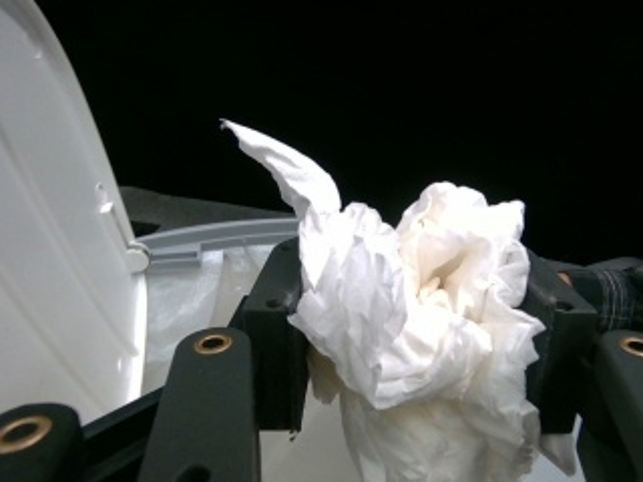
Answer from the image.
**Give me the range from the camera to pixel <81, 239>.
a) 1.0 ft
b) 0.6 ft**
b

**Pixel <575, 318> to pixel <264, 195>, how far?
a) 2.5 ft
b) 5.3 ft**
b

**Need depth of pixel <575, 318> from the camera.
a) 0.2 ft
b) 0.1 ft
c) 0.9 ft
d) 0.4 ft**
a

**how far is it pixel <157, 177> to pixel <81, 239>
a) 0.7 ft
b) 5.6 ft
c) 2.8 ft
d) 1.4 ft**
b

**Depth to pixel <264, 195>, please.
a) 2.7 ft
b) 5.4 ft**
b

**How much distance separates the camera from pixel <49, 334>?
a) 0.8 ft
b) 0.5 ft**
b

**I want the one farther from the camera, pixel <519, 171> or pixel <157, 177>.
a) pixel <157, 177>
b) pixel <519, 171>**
a

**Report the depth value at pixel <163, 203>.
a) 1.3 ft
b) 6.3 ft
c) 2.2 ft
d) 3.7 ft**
b

